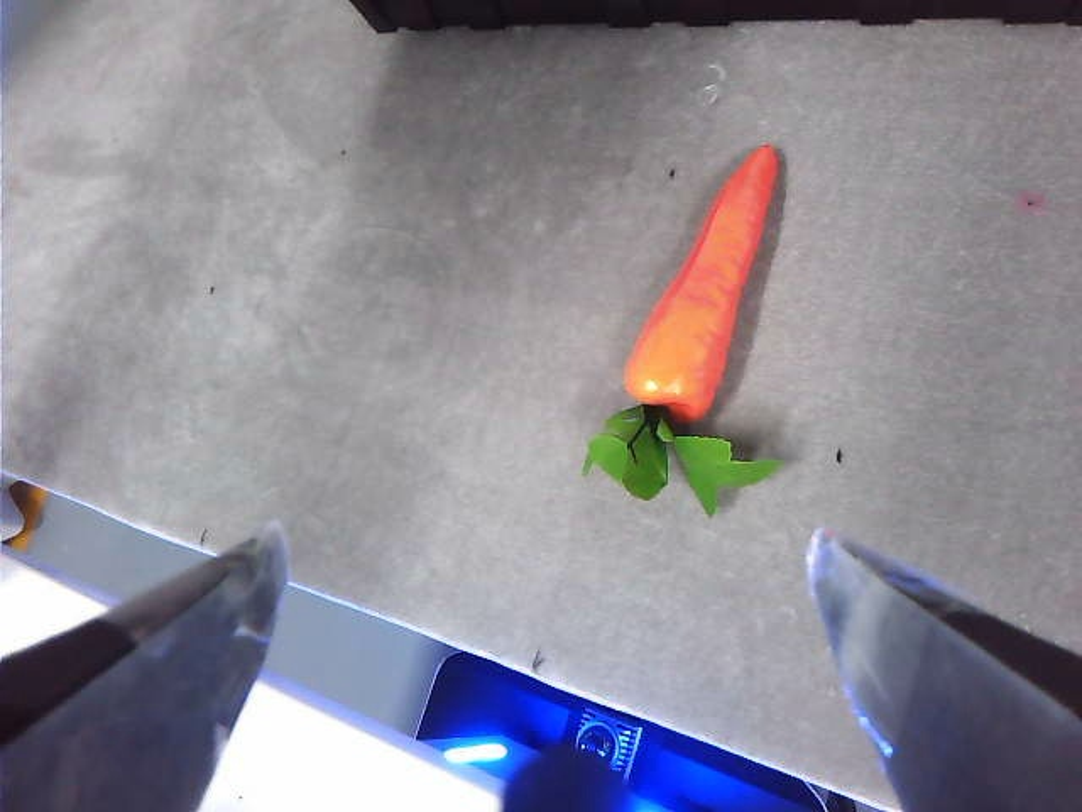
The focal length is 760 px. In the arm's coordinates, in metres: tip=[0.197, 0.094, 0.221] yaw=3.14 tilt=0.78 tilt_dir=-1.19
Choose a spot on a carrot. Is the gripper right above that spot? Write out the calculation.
Carrot: pixel (673, 371)
Going straight down, the gripper lands at: (726, 626)
Error right in the picture: about -0.009 m
Error up in the picture: about 0.101 m
Picture right, in the arm's axes = (cos(yaw), sin(yaw)) = (cos(3.14), sin(3.14)) = (-1.000, 0.002)
Picture up, in the arm's axes = (-sin(yaw), cos(yaw)) = (-0.002, -1.000)
Move = error right * picture right + error up * picture up = -0.009 * (-1.000, 0.002) + 0.101 * (-0.002, -1.000) = (0.009, -0.101) m
Target = tip + move = (0.197, 0.094) + (0.009, -0.101) = (0.206, -0.007) m
Distance to move = sqrt(0.009^2 + (-0.101)^2) = 0.101 m
Lined up (within 0.02 m)? 0.101 >= 0.02, so no
